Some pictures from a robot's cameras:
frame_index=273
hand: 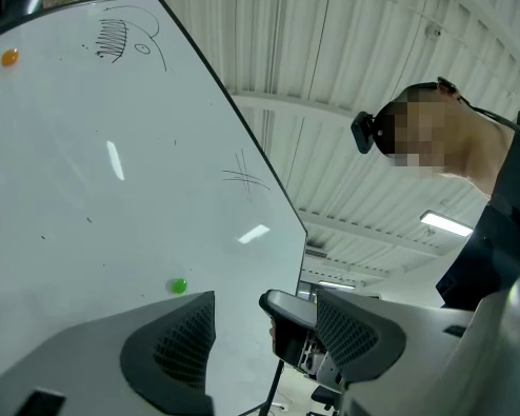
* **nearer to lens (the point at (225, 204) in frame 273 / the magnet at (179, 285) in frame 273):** The magnet at (179, 285) in frame 273.
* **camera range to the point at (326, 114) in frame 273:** 1220 mm.
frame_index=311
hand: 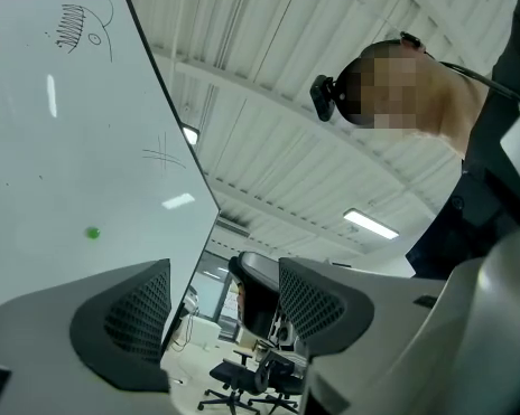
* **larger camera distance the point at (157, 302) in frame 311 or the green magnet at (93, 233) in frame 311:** The green magnet at (93, 233) in frame 311.
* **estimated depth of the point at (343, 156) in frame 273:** 1659 mm.
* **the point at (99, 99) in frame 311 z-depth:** 235 mm.
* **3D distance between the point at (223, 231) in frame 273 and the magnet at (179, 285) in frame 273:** 157 mm.
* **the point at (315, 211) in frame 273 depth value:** 2578 mm.
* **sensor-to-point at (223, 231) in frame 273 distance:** 379 mm.
